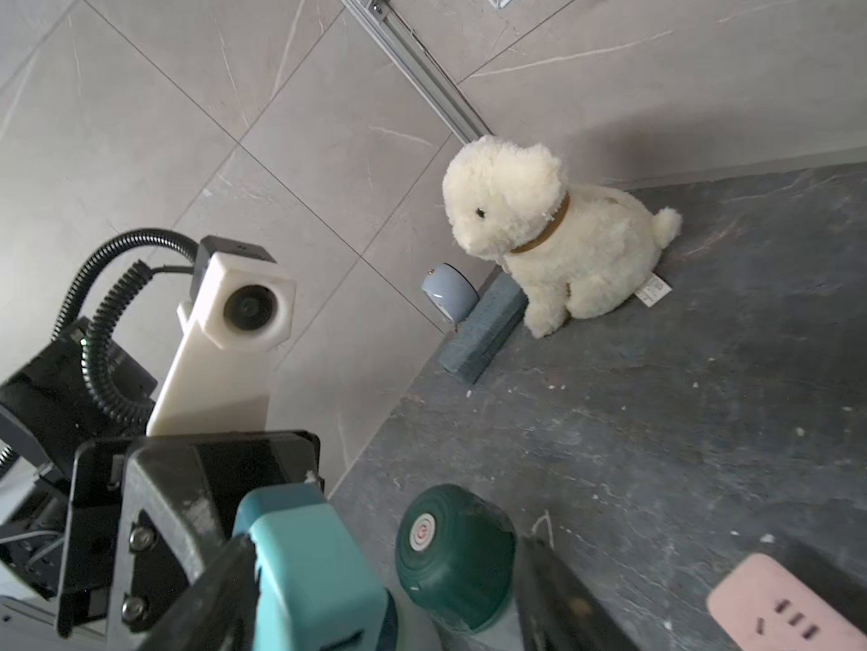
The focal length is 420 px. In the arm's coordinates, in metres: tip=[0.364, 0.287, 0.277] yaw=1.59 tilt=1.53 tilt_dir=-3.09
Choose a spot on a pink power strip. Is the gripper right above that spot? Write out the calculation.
Pink power strip: pixel (808, 650)
Going straight down, the gripper lands: below the image
Offset right in the image ≈ 0.054 m
Offset up in the image ≈ 0.046 m
Image right, in the arm's axes = (cos(yaw), sin(yaw)) = (cos(1.59), sin(1.59)) = (-0.019, 1.000)
Image up, in the arm's axes = (-sin(yaw), cos(yaw)) = (-1.000, -0.019)
Move = offset right × image right + offset up × image up = 0.054 × (-0.019, 1.000) + 0.046 × (-1.000, -0.019) = (-0.047, 0.053) m
Target = tip + move = (0.364, 0.287) + (-0.047, 0.053) = (0.317, 0.340) m
Distance to move = √((-0.047)² + 0.053²) = 0.071 m
Lined up (within 0.02 m)? 0.071 ≥ 0.02, so no
